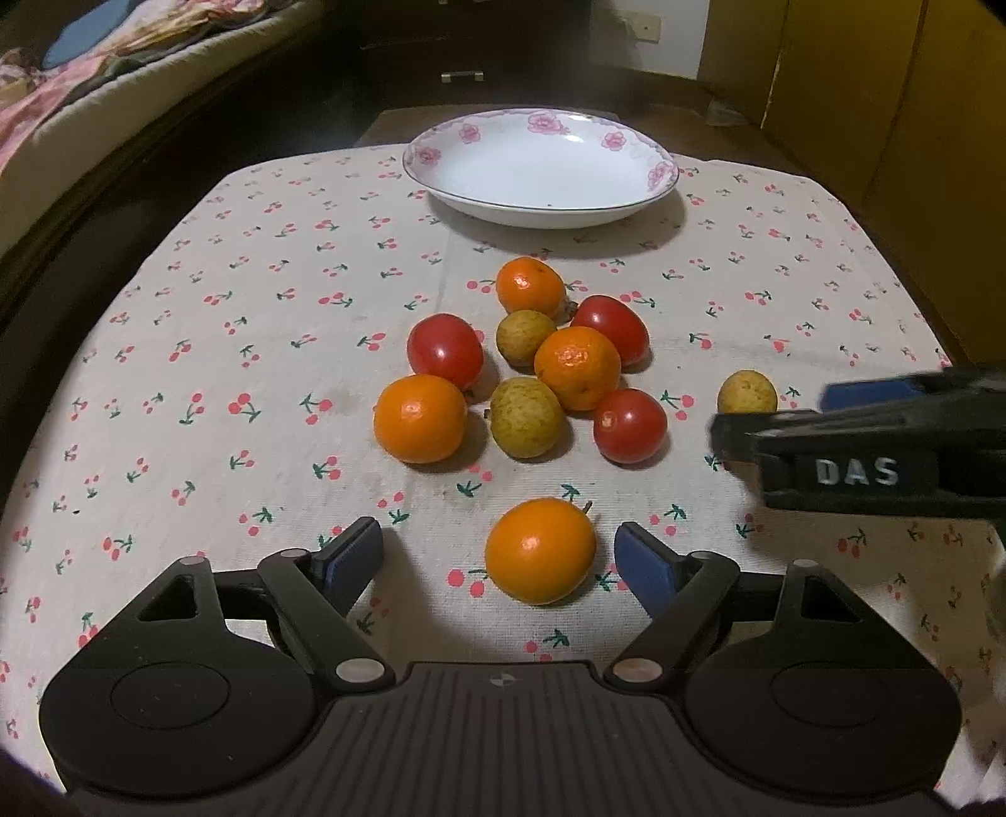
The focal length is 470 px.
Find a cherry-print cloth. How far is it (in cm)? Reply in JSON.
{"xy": [207, 421], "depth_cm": 18.9}
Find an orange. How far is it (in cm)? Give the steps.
Pixel: (539, 551)
Endpoints: (511, 596), (570, 503)
Span in the image = sqrt((570 - 511)^2 + (596 - 503)^2) = 110 px
Actual span: about 3.4 cm
Depth = focal length * actual span / span in the image = 470 * 3.4 / 110 = 14.5 cm
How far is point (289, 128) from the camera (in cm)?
61.6
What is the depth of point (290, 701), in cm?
5.1
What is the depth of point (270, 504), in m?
0.168
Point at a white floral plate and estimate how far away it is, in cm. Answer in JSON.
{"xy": [542, 168], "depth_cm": 31.4}
